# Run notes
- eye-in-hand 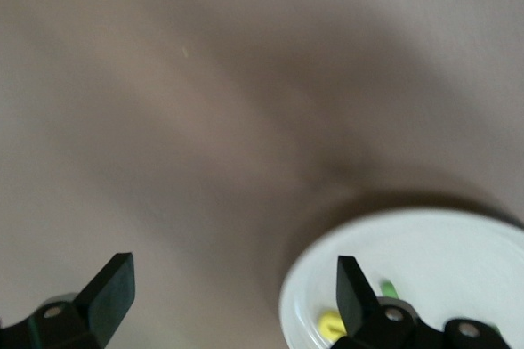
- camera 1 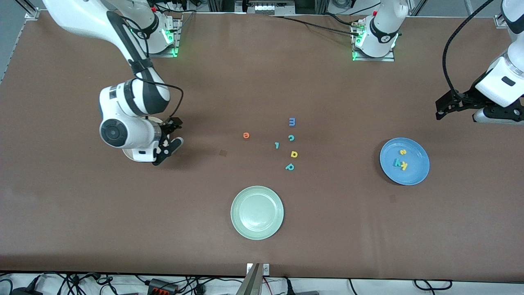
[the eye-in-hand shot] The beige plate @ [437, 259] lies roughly 14.7 centimetres from the fingertips.
